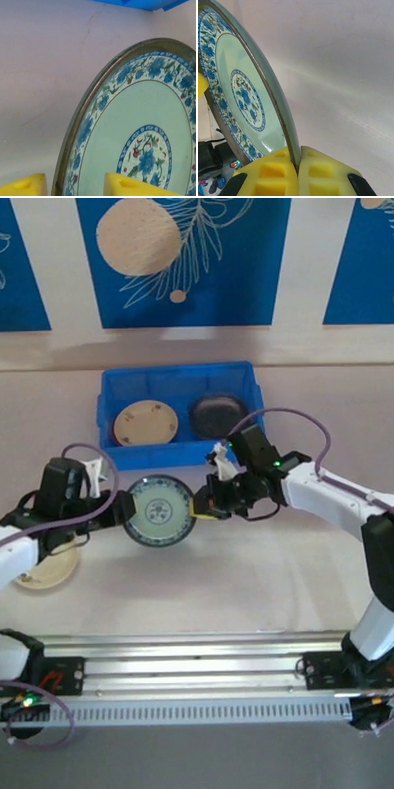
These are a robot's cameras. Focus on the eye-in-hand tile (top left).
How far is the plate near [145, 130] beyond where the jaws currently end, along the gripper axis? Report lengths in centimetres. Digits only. 5
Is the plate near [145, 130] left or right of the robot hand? right
